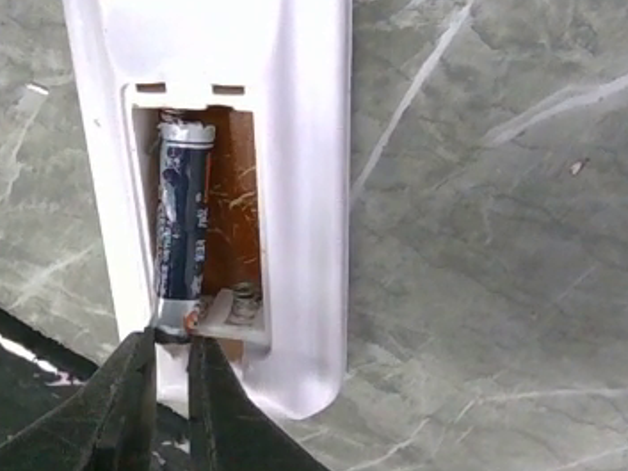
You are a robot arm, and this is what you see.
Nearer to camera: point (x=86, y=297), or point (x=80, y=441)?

Point (x=80, y=441)

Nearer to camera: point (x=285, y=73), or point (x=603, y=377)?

Point (x=285, y=73)

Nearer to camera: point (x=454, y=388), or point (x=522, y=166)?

Point (x=522, y=166)

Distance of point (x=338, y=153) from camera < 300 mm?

Yep

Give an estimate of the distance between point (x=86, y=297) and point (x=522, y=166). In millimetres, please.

103 mm

